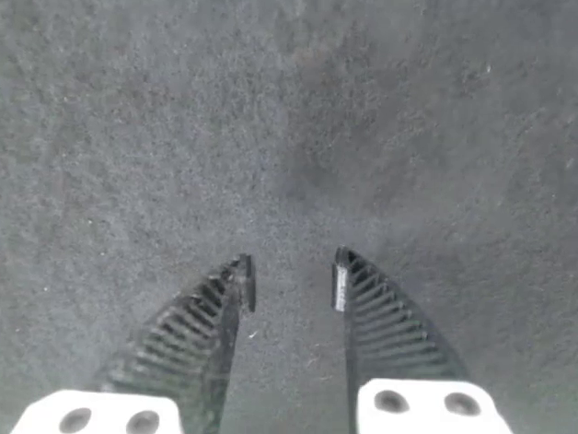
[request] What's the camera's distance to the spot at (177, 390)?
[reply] ~3.2 inches
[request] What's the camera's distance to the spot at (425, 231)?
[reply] ~5.6 inches
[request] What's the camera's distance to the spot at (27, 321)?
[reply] ~6.2 inches
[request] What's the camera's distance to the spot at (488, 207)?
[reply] ~5.5 inches
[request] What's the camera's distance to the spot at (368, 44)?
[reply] ~4.7 inches
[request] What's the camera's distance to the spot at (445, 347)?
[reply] ~3.5 inches
